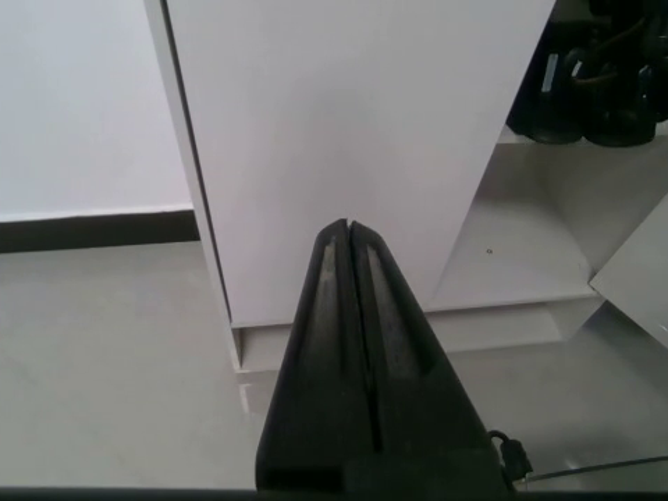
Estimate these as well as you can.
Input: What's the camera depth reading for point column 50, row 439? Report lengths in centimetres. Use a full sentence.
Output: The range from the camera to point column 50, row 439 is 48.3cm.
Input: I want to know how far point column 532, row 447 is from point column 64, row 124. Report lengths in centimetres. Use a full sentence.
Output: From point column 532, row 447 to point column 64, row 124 it is 65.4cm.
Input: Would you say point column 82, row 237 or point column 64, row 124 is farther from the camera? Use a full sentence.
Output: Looking at point column 82, row 237 and point column 64, row 124, the one further back is point column 82, row 237.
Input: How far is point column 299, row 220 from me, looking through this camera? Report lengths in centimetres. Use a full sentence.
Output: The z-distance from the camera to point column 299, row 220 is 35.3cm.
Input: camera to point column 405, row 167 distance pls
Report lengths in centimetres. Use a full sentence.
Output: From the viewpoint of this photo, point column 405, row 167 is 33.0cm away.
